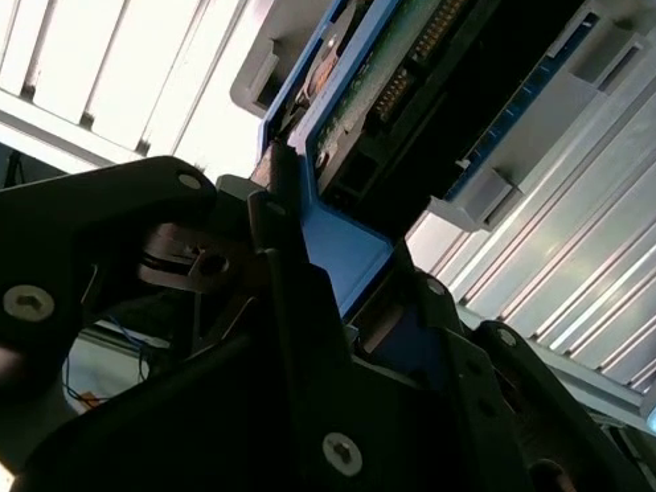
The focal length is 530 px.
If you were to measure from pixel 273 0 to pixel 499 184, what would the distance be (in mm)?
188

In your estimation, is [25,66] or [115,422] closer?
[115,422]

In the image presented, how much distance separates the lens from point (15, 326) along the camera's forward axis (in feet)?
0.204

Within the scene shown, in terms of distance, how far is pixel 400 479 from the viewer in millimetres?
72

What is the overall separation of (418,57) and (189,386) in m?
0.086

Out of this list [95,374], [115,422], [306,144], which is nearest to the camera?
[115,422]

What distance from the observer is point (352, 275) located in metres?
0.134

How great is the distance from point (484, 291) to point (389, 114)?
337 millimetres

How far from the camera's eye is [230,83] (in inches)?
13.03

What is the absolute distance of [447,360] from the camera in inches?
3.78

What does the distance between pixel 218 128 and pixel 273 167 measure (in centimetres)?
22.0

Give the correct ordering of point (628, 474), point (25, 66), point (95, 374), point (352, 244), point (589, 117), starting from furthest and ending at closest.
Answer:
point (95, 374) → point (589, 117) → point (25, 66) → point (352, 244) → point (628, 474)

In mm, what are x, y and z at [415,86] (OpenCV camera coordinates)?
(20, -36, 118)

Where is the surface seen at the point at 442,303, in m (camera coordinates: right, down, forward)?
(0.026, 0.013, 0.122)

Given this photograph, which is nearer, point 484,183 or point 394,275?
point 394,275

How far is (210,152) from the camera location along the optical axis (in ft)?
1.160

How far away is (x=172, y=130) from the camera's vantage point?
0.344 m

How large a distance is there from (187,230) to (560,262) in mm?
385

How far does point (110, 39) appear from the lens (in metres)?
0.310

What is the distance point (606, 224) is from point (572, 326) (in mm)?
99

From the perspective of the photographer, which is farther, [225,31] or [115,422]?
[225,31]

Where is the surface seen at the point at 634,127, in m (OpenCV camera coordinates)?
(0.209, -0.081, 0.370)

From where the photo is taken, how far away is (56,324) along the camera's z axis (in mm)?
65
